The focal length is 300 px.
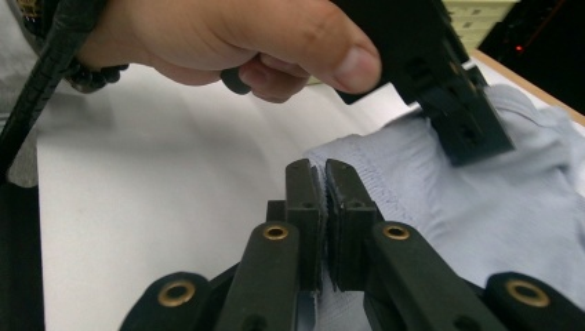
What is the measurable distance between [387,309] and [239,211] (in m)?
0.120

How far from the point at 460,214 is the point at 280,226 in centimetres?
9.2

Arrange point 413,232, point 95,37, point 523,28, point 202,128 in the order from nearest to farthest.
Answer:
1. point 413,232
2. point 95,37
3. point 202,128
4. point 523,28

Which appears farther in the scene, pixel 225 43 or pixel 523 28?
pixel 523 28

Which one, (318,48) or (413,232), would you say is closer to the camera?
(413,232)

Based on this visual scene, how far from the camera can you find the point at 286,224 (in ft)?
0.243

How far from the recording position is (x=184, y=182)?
181 millimetres

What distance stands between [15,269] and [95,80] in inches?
4.45

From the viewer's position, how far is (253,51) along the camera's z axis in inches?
5.39

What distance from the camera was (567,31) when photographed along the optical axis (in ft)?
4.777

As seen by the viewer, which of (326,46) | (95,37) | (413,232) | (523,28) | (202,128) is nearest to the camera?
(413,232)

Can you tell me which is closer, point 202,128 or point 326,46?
point 326,46

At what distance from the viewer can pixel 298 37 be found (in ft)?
0.339

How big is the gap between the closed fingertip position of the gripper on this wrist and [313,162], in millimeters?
14

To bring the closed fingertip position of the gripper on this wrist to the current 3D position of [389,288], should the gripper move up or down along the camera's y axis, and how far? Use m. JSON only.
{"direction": "down", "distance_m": 0.018}

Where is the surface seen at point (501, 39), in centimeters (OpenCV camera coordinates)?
(106.3, -64.0, 150.9)

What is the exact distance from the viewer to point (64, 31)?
139 mm

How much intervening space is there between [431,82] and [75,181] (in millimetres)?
187

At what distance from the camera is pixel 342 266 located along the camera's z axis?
0.261 feet

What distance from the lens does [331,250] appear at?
0.276 ft

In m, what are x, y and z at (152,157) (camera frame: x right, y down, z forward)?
(-0.088, -0.005, 0.188)

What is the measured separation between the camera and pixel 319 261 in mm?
80

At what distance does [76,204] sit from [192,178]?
60 millimetres

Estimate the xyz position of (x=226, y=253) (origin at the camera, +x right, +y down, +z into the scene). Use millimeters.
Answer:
(-34, 46, 157)

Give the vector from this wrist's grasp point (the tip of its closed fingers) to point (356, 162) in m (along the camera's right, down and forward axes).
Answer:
(0.019, -0.008, 0.015)

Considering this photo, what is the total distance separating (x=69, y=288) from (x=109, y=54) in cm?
12.0

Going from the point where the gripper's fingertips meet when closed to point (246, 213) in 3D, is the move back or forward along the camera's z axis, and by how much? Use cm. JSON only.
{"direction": "forward", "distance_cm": 6.3}
